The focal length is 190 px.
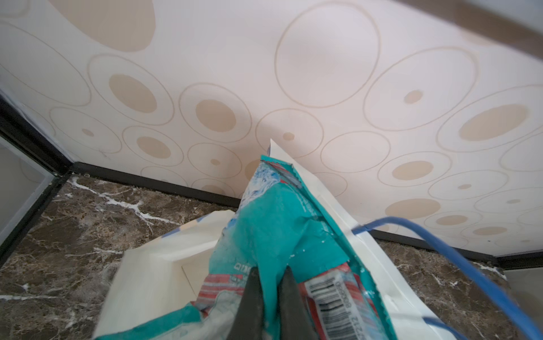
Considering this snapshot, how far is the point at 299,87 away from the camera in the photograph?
22.4cm

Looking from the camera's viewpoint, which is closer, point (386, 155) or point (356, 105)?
point (356, 105)

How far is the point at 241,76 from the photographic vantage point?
8.67 inches

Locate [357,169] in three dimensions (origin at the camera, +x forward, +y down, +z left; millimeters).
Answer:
(341, 0, -158)

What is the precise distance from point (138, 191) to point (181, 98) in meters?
0.247

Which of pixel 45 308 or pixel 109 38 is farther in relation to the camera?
pixel 45 308

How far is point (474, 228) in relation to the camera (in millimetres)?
461

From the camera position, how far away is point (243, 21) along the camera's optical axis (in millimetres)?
176

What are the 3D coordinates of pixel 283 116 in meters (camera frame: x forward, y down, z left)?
(0.262, -0.069, -0.020)

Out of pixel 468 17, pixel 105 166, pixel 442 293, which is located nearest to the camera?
pixel 468 17

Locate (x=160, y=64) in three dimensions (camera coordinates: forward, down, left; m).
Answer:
(0.219, -0.114, 0.126)

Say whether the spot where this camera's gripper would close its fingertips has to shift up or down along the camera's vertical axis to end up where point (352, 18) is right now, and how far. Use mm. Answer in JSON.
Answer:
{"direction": "up", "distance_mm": 173}

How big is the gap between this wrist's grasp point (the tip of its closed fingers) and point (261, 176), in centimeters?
5.5

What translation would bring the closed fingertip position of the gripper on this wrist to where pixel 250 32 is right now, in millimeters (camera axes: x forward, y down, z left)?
(87, -174, 18)

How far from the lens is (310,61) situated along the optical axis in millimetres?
198

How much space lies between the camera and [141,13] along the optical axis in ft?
0.588

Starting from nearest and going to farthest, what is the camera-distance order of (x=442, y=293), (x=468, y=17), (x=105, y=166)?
(x=468, y=17) → (x=105, y=166) → (x=442, y=293)

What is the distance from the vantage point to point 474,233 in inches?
18.93

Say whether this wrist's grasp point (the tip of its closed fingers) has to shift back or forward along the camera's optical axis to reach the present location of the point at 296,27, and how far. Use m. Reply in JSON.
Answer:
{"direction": "forward", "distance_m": 0.080}

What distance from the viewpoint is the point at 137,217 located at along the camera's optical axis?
0.373 metres

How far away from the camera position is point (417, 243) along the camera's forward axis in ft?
1.687

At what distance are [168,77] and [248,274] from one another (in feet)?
0.779

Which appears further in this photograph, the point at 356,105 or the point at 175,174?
the point at 175,174

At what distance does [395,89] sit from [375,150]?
0.102m

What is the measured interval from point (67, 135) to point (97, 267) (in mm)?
228

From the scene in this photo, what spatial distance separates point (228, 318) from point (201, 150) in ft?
0.964

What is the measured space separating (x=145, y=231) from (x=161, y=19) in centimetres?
33.5
